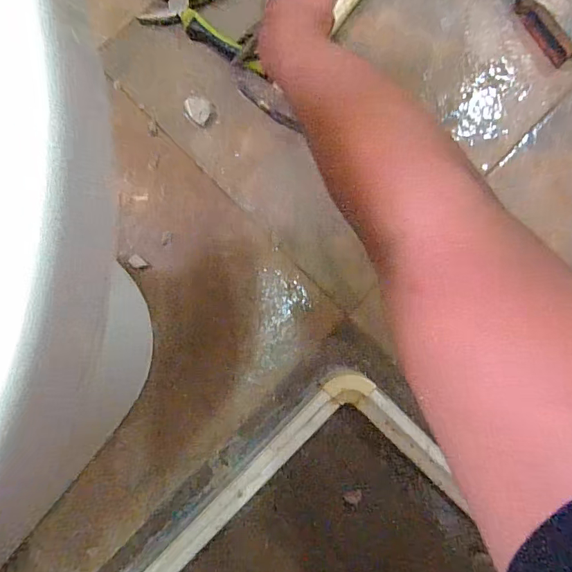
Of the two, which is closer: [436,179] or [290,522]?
[436,179]

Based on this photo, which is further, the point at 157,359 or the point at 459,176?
the point at 157,359

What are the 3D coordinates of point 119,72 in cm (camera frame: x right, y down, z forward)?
(-20.9, -26.9, 54.0)

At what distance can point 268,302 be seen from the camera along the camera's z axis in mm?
517

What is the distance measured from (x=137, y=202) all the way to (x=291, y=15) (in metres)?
0.291

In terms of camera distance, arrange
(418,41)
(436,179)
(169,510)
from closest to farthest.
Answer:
(436,179), (169,510), (418,41)

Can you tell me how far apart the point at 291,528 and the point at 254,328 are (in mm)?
251

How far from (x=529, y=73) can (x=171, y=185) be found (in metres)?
0.491

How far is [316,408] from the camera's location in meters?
0.454

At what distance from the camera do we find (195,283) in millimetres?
518

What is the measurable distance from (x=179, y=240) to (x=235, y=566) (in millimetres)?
412

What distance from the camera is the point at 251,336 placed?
514 mm

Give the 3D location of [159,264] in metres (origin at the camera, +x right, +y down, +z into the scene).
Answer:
(-0.153, -0.026, 0.514)

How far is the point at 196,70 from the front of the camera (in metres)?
0.537

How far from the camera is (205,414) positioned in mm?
505

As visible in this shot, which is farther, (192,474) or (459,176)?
(192,474)

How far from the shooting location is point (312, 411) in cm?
45.4

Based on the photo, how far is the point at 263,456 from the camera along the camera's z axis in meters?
0.455

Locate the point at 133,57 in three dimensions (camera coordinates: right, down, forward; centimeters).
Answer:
(-19.3, -29.1, 54.5)

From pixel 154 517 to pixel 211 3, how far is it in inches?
25.15

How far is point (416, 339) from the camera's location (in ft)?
0.522

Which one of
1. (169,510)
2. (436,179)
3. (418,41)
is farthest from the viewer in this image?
(418,41)

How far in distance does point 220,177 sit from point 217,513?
39.6 cm
